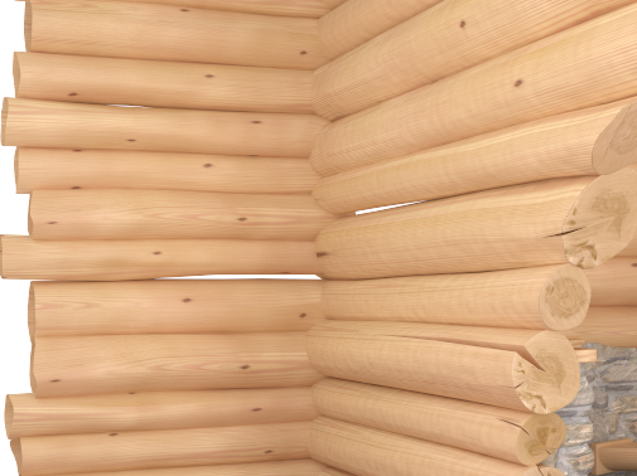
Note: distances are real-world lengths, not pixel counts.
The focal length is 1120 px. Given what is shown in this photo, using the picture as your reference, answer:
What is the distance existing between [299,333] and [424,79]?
2515 mm

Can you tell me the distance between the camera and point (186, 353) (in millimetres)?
8450

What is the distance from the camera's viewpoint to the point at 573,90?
565 cm

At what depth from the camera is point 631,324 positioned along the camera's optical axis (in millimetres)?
7803

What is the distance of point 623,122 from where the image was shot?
210 inches

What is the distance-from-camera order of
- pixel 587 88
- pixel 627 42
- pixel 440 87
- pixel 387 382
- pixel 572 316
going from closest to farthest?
pixel 627 42 → pixel 587 88 → pixel 572 316 → pixel 440 87 → pixel 387 382

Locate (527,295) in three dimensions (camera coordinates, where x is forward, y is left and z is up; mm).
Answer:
(6059, -1133, -312)

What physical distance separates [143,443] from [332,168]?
2552 mm

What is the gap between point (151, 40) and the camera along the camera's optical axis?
846 cm

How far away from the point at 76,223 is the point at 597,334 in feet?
12.5

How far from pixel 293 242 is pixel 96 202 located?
5.26ft

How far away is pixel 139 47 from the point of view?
847cm

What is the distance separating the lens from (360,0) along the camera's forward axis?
8.19 meters

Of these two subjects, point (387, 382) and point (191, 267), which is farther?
point (191, 267)

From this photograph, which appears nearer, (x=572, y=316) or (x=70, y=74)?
(x=572, y=316)

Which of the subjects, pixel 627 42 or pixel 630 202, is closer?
pixel 627 42

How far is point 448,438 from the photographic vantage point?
266 inches

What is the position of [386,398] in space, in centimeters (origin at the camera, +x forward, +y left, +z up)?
(764, -47, -111)

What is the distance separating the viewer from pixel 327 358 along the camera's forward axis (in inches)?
330

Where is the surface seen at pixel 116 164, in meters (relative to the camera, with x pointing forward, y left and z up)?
(8.38, 1.50, 0.55)

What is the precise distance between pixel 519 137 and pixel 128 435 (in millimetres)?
3957

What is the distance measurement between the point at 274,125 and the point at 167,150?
856 mm

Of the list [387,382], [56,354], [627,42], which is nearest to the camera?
[627,42]
